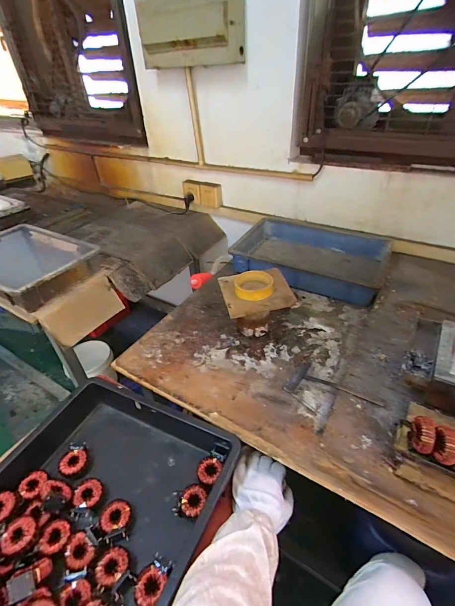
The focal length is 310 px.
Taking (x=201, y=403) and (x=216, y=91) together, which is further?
(x=216, y=91)

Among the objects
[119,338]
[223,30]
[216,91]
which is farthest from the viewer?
[119,338]

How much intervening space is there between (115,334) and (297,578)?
4.538 ft

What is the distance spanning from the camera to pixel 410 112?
3.246 ft

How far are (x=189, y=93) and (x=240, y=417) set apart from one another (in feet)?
3.587

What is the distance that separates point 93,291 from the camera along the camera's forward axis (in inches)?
37.52

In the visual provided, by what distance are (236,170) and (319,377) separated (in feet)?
2.902

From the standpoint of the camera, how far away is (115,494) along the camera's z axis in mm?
552

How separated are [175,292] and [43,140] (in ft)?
3.475

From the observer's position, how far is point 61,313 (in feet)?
2.890

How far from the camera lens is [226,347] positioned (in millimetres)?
734

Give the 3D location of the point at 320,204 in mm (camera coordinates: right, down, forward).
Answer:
(328, -350, 1102)

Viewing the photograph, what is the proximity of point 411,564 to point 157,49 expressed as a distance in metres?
1.572

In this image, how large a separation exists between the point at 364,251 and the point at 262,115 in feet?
1.870

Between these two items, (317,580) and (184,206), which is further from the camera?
(184,206)

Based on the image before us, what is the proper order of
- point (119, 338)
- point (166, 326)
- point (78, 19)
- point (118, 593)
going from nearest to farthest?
point (118, 593)
point (166, 326)
point (78, 19)
point (119, 338)

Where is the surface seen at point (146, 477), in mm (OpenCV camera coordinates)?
(-148, 321, 573)

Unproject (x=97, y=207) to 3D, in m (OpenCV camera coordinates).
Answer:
(-0.589, -0.432, 1.409)

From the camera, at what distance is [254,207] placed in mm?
1256

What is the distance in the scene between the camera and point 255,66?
0.969m

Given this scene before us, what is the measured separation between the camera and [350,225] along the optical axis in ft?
3.564

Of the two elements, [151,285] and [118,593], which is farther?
[151,285]

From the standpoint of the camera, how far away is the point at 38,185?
5.579 ft
